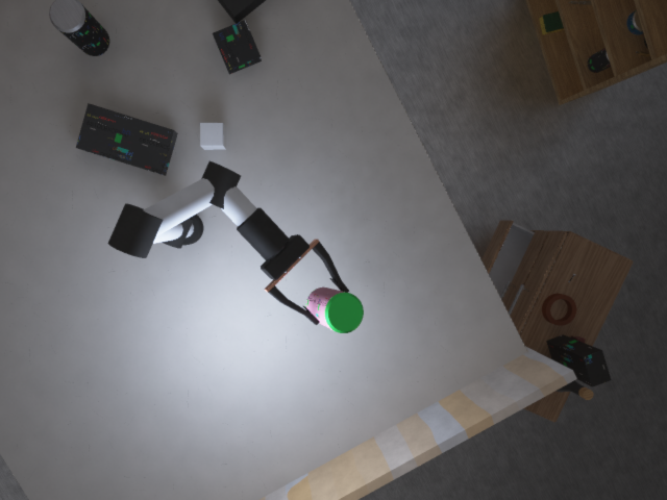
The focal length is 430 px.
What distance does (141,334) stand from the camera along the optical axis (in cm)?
93.3

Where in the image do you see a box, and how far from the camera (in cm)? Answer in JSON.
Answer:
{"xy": [126, 140], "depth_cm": 87.1}

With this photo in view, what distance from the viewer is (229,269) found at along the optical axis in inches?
37.29

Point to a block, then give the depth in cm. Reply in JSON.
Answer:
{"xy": [213, 135], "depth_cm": 87.9}

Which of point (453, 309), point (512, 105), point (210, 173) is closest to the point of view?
point (210, 173)

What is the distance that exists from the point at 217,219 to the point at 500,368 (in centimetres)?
73.7

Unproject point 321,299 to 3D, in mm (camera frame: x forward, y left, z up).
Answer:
(718, 21, -83)

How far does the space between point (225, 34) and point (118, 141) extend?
31.7cm

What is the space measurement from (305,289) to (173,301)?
0.975ft

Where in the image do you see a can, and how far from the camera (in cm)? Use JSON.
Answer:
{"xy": [336, 309], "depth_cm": 68.3}

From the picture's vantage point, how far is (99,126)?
86.2 centimetres

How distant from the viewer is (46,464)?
36.43 inches

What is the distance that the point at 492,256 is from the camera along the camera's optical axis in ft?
5.615

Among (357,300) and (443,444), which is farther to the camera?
(443,444)

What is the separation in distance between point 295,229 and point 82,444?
2.238ft

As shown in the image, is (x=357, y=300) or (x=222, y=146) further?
(x=222, y=146)

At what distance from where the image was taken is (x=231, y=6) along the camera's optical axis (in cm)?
88.1

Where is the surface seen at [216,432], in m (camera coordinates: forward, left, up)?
(0.966, 0.269, -0.418)

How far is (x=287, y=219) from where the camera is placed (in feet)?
3.134

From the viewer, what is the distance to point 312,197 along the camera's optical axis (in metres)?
0.959
